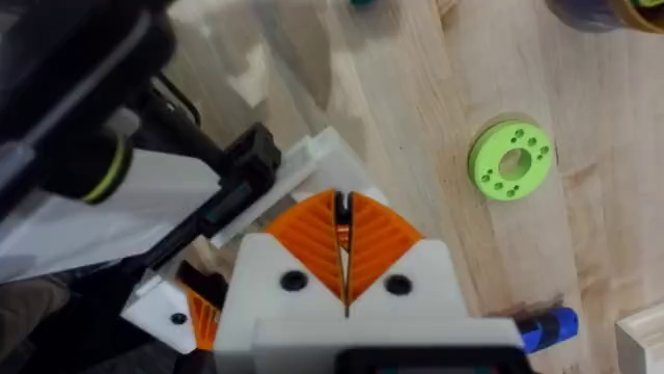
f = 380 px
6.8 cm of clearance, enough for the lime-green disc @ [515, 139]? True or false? False
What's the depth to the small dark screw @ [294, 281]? It's about 11.5 cm away.
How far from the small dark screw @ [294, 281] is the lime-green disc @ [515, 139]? Around 35.2 cm.
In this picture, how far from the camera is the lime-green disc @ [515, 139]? Roughly 39.6 cm from the viewpoint.
